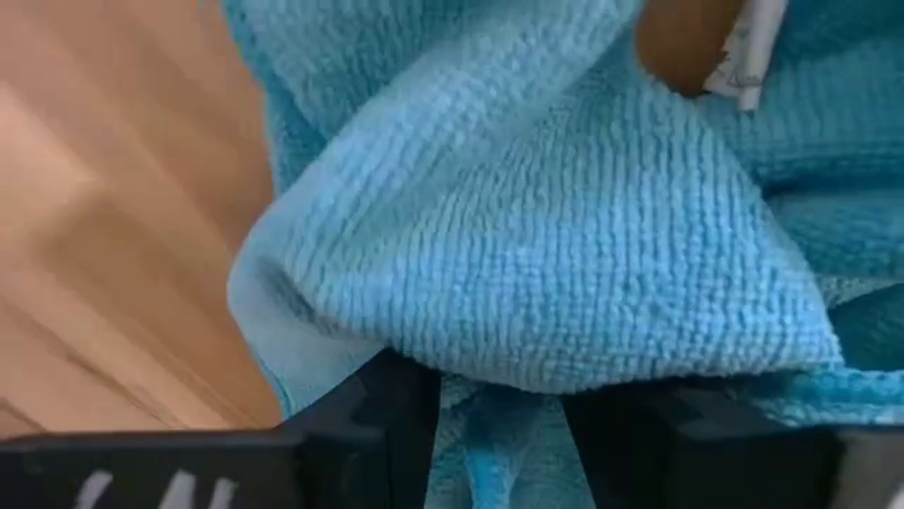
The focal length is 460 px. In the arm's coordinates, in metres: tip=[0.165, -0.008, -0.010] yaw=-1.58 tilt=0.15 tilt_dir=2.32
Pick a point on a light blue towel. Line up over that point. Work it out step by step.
Light blue towel: at (567, 225)
Going straight down, the gripper lands at: (499, 334)
Offset right in the picture ≈ 0.010 m
Offset up in the picture ≈ 0.037 m
Picture right, in the arm's axes = (cos(yaw), sin(yaw)) = (cos(-1.58), sin(-1.58)) = (-0.009, -1.000)
Picture up, in the arm's axes = (-sin(yaw), cos(yaw)) = (1.000, -0.009)
Move = offset right × picture right + offset up × picture up = 0.010 × (-0.009, -1.000) + 0.037 × (1.000, -0.009) = (0.037, -0.010) m
Target = tip + move = (0.165, -0.008) + (0.037, -0.010) = (0.202, -0.018) m
Length of the move = √(0.037² + (-0.010)²) = 0.038 m
Lined up before the move (within 0.02 m)? 0.038 ≥ 0.02, so no
